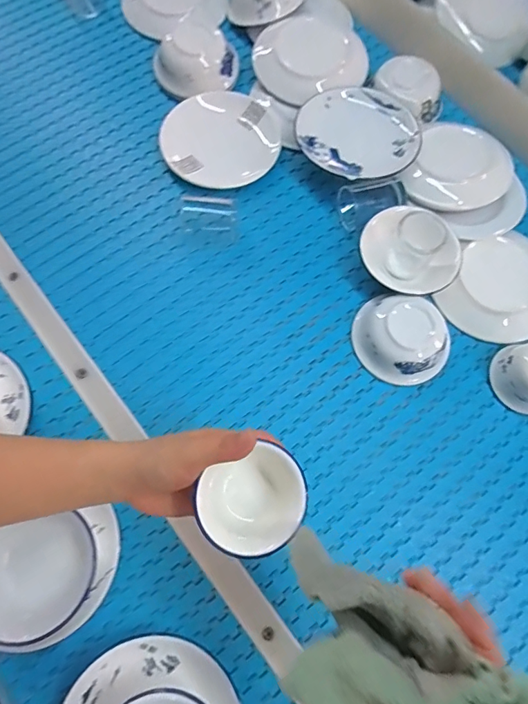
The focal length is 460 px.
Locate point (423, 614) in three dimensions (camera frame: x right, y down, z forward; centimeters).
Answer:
(8.3, 13.6, 23.7)

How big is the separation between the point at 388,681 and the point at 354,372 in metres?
0.331

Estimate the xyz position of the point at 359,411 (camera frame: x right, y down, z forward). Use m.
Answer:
(0.104, 0.064, 0.498)

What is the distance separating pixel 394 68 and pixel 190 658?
2.375 feet

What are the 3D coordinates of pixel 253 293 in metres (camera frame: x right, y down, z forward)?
(-0.012, -0.069, 0.541)

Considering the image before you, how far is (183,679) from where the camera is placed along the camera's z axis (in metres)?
0.402

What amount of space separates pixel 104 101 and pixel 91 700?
702mm

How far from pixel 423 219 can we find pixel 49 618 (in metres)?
0.516

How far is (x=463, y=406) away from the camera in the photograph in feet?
1.656

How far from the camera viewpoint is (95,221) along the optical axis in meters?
0.568

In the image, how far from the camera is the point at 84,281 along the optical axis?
0.539 meters

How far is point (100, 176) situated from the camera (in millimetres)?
591

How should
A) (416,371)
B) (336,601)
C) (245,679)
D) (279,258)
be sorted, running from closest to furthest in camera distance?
(336,601) → (245,679) → (416,371) → (279,258)

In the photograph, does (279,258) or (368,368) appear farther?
(279,258)

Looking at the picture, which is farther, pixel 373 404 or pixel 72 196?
pixel 72 196

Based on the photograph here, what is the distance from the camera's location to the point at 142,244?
0.560 m

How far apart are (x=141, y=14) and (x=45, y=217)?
0.376 meters

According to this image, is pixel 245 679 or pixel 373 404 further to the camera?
pixel 373 404

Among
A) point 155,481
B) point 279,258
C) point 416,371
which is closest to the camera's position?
point 155,481

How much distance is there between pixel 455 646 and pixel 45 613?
331mm

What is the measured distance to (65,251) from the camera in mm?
551

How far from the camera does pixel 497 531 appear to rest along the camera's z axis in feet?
1.521

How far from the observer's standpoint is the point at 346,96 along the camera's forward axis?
59.9cm
